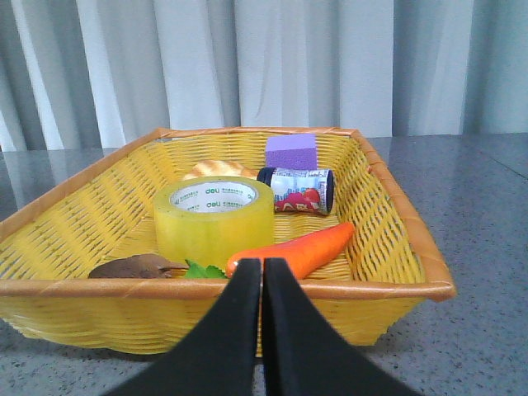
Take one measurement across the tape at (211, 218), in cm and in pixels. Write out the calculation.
Physical size ≈ 10.2 cm
Edges: (155, 222), (273, 222)
Size in the image = 273 - 155 = 118 px
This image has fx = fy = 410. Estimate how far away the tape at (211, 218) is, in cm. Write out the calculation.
Distance from the camera = focal length * physical size / size in the image = 410 * 10.2 / 118 = 35.4 cm
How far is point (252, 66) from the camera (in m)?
0.685
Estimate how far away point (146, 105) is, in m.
0.764
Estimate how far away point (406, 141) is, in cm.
70.5
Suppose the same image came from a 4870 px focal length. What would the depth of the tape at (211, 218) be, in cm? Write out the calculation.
Distance from the camera = focal length * physical size / size in the image = 4870 * 10.2 / 118 = 421.0 cm
